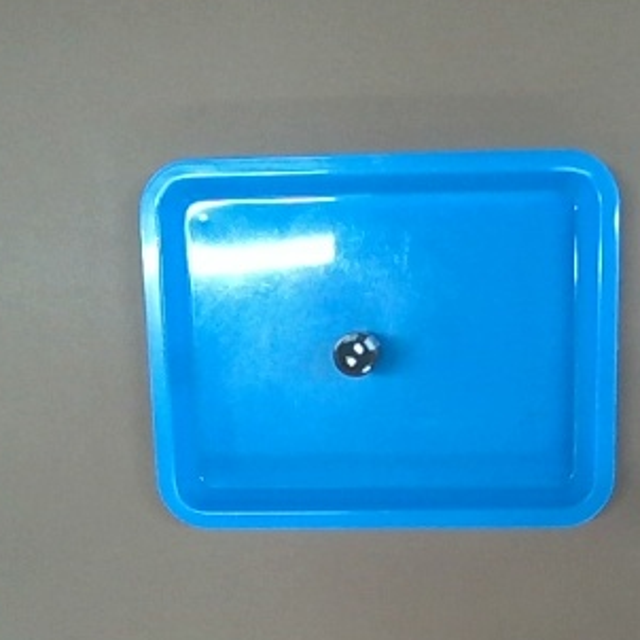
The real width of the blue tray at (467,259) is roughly 0.331 meters.
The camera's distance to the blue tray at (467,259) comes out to 0.598 meters.
